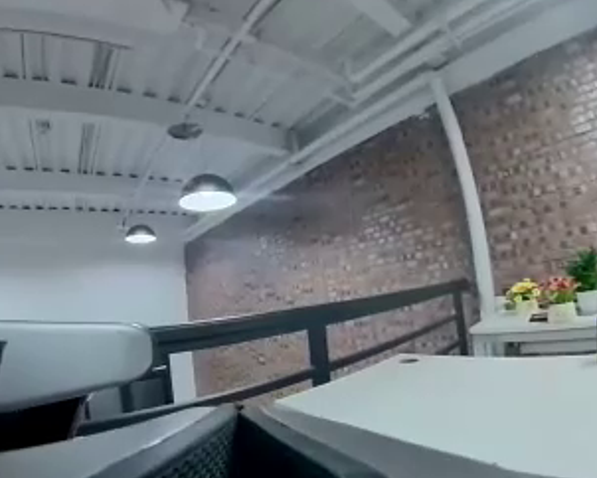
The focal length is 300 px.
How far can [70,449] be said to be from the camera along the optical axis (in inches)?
1.95

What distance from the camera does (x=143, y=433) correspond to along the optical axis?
68 millimetres

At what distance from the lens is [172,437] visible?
0.069m

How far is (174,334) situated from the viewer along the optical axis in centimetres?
60.3

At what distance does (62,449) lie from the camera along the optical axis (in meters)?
0.048

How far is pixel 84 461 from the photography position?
0.157 ft

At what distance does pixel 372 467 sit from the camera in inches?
2.60

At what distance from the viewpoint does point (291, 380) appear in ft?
2.962

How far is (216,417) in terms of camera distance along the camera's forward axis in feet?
0.283
